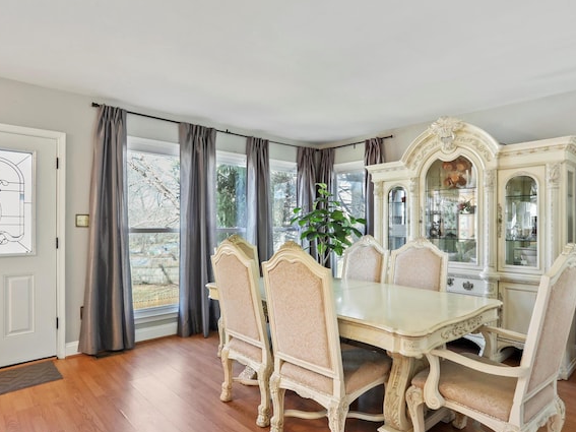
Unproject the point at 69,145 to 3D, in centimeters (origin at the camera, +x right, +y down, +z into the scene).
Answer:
(-203, -65, 348)

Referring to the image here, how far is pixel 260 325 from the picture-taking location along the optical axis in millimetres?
2262

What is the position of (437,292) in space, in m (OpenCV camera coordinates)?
(1.06, 0.54, 2.62)

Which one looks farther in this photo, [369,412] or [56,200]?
[56,200]

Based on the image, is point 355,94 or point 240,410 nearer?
point 240,410

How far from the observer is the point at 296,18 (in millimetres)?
2199

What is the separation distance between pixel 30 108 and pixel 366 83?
2936 mm

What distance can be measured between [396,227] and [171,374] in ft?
9.03

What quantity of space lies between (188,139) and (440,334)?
3335 millimetres

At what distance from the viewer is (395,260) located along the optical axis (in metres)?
3.12

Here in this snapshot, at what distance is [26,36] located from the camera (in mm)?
2425

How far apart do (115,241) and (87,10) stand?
2.11 metres

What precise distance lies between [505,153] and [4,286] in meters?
4.51

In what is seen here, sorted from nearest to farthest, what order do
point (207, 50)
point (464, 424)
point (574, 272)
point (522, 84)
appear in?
point (574, 272) < point (464, 424) < point (207, 50) < point (522, 84)

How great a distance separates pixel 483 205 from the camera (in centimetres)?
349

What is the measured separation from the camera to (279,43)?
8.19 feet

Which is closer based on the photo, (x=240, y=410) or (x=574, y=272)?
(x=574, y=272)

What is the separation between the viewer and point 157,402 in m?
2.58

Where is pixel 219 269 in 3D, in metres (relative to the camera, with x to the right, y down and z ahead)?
(-0.46, 0.36, 2.52)

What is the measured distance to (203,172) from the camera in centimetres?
425

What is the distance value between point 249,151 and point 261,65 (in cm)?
196

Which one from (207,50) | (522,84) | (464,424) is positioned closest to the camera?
(464,424)

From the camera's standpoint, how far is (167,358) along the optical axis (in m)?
3.42
